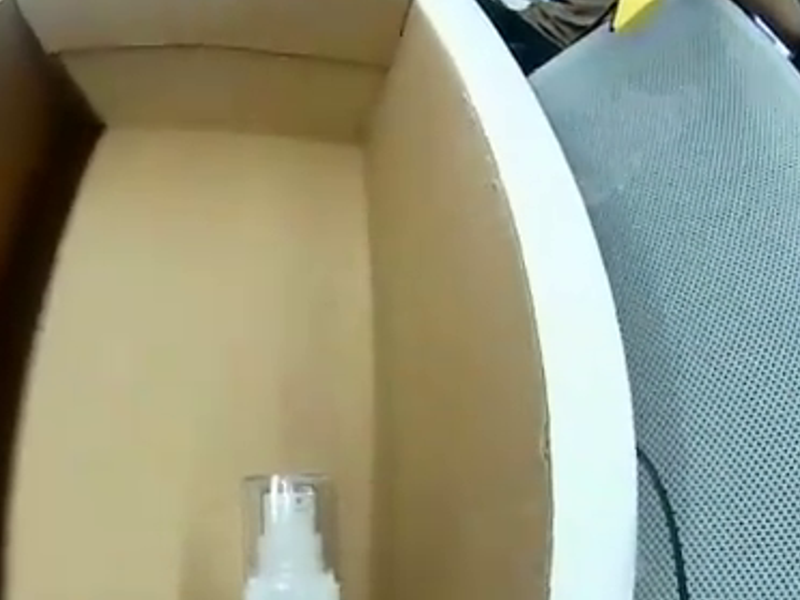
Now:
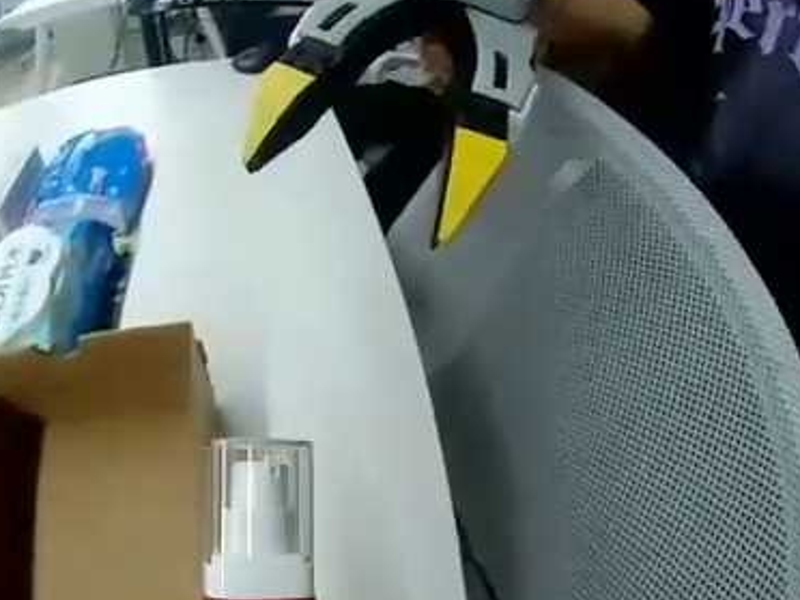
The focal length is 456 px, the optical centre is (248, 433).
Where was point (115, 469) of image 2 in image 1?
[211, 188]
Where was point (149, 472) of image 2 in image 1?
[267, 198]
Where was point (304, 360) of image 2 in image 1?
hidden
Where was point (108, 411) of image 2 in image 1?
[213, 117]
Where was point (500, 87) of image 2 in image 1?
moved
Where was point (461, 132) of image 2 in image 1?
moved
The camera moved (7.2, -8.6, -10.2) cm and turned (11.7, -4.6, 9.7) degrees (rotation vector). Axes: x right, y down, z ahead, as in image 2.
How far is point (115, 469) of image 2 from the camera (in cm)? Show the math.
Match in image 1: (211, 188)
Lens distortion: too large to triangulate
Depth by eye ≈ 28.8 cm
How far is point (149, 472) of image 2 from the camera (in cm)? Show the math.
Match in image 1: (267, 198)
Lens distortion: too large to triangulate
Depth by eye ≈ 28.6 cm
